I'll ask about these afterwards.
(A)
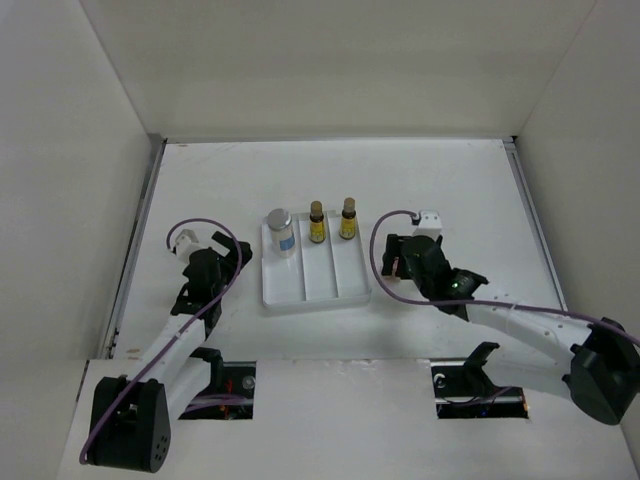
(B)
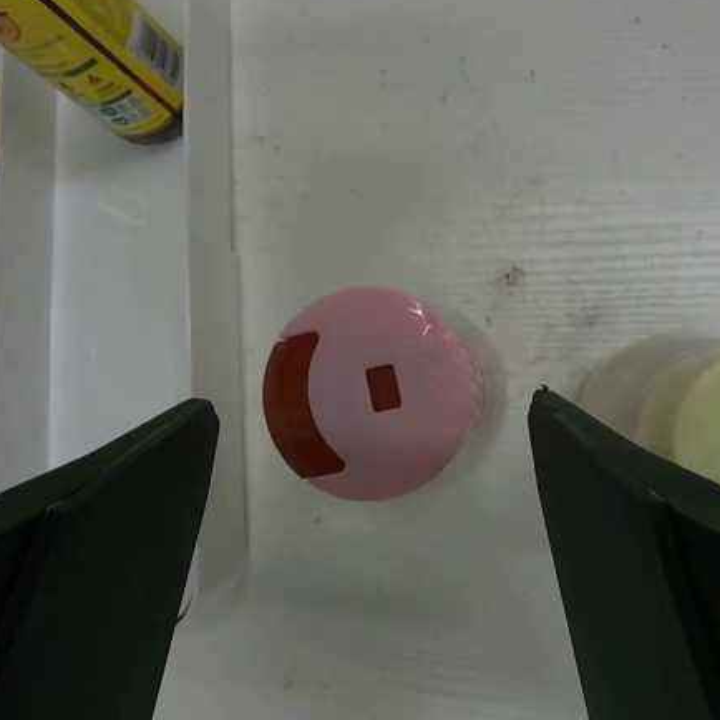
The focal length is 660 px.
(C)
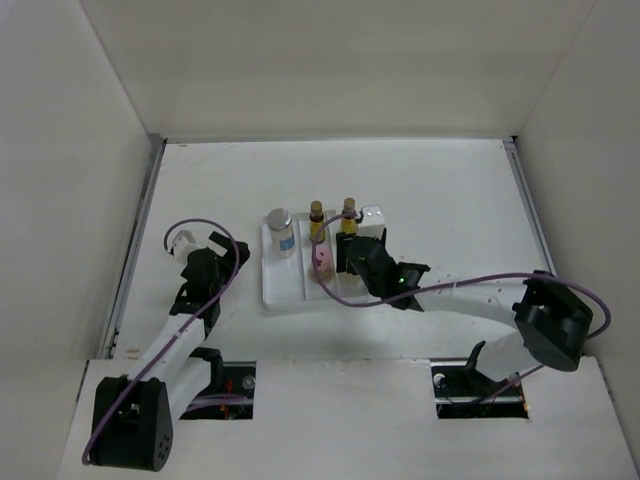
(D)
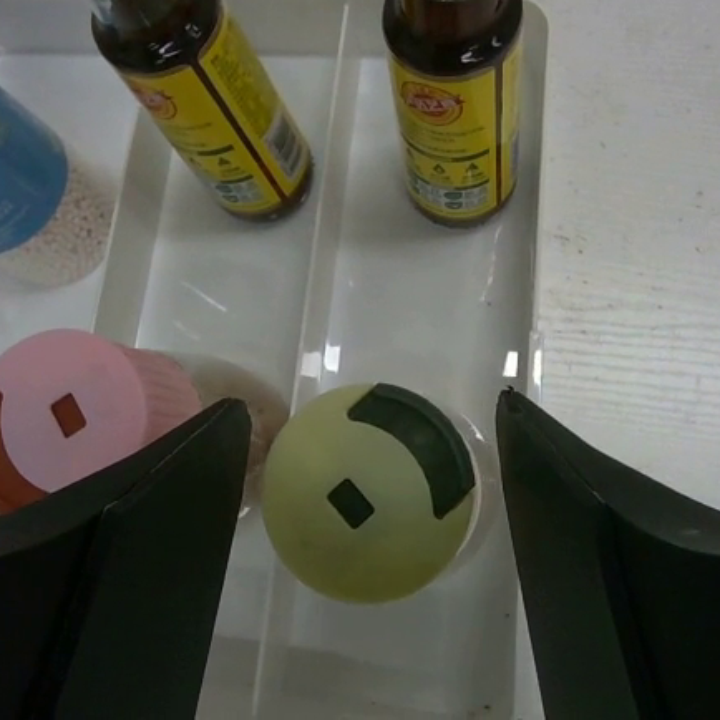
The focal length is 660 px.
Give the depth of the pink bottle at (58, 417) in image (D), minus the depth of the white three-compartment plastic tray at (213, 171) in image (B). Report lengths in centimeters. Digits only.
-10.0
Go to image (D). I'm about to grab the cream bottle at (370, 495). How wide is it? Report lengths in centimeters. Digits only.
4.7
